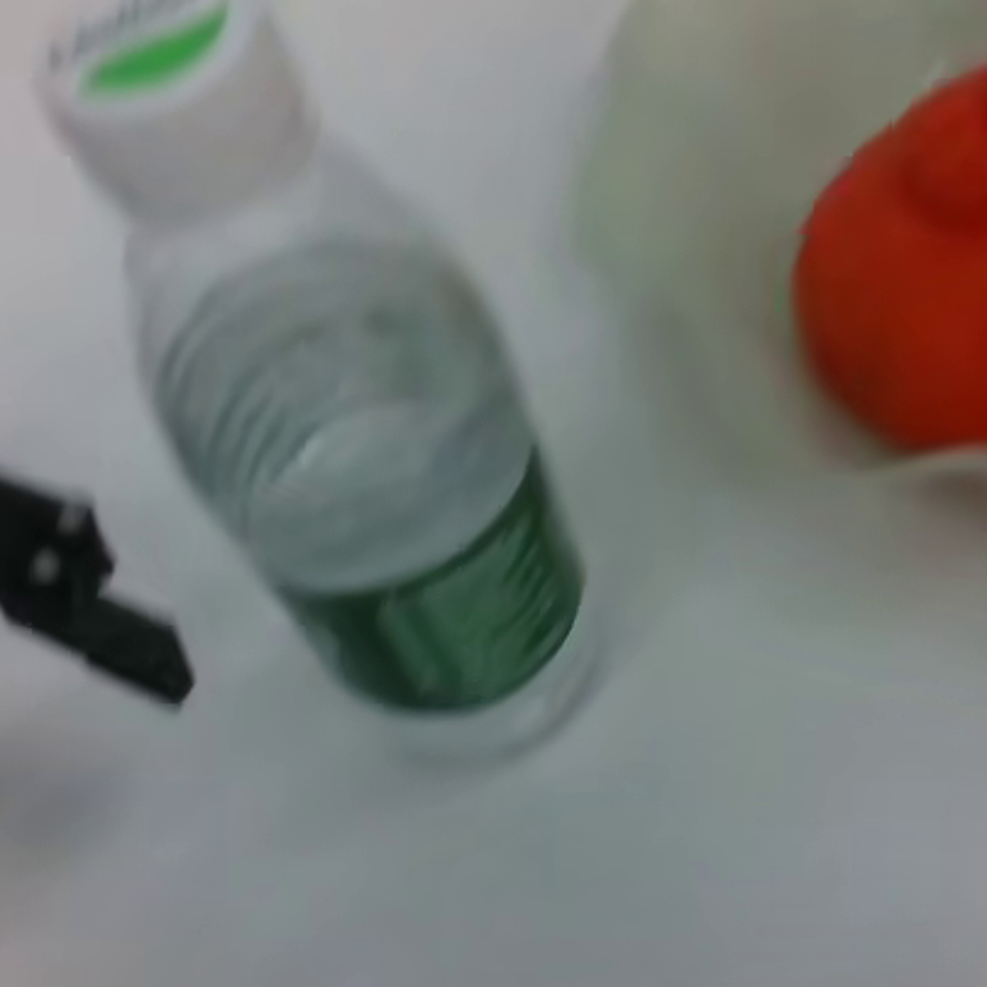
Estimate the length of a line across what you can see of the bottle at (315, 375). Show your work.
Actual span: about 5.4 cm
Edge pixels: (175, 446), (476, 295)
Apparent span = sqrt((476 - 175)^2 + (446 - 295)^2) = 337 px
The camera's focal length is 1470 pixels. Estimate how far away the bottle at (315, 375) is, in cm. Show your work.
Depth = focal length * actual span / apparent span = 1470 * 5.4 / 337 = 23.6 cm
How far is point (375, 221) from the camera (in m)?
0.223
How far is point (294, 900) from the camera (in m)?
0.312
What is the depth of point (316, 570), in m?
0.250
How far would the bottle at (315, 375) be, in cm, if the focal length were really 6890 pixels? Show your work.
Depth = focal length * actual span / apparent span = 6890 * 5.4 / 337 = 110.4 cm
